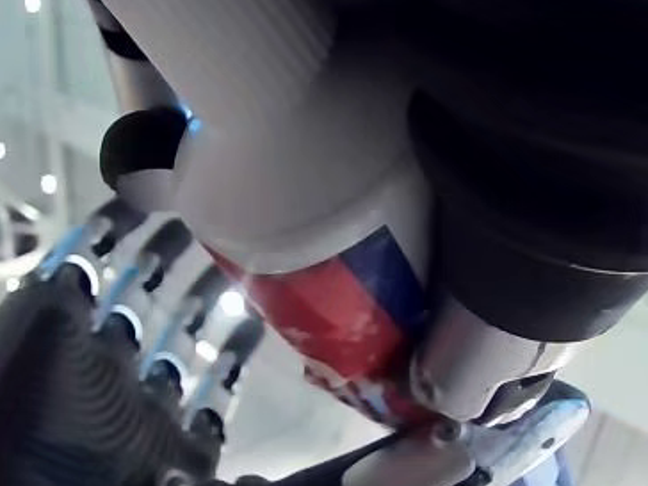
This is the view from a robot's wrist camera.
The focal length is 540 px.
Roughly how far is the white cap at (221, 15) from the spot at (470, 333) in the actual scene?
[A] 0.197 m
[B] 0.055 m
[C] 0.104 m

B

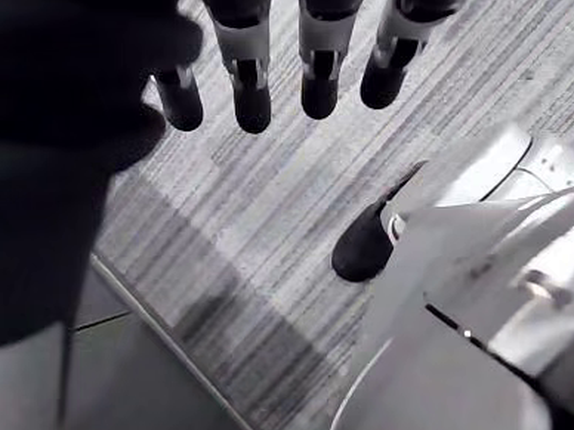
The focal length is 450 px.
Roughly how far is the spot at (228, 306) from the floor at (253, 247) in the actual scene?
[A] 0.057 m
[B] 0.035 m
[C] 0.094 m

C

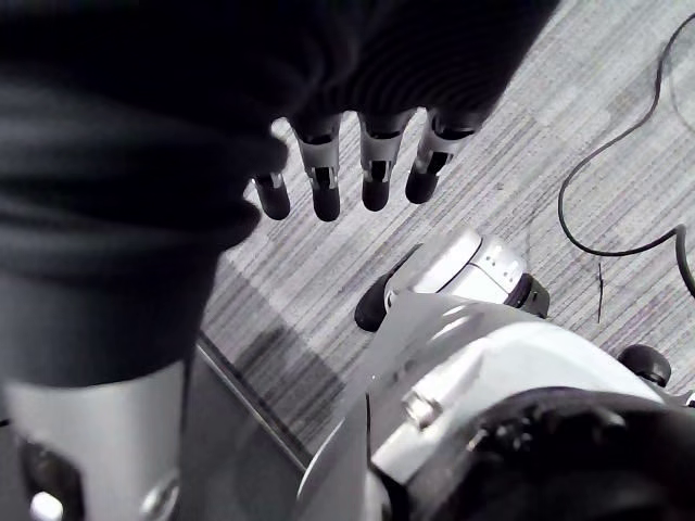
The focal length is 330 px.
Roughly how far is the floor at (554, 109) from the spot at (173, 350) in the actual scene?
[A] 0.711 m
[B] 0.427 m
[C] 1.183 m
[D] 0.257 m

A

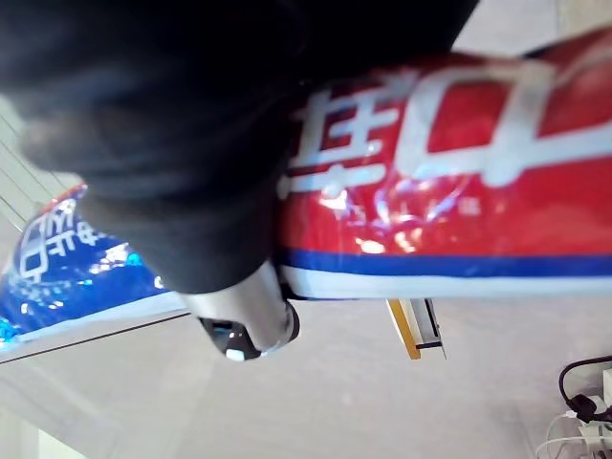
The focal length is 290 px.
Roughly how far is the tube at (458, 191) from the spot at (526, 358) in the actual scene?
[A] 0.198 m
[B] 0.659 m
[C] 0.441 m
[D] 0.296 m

B

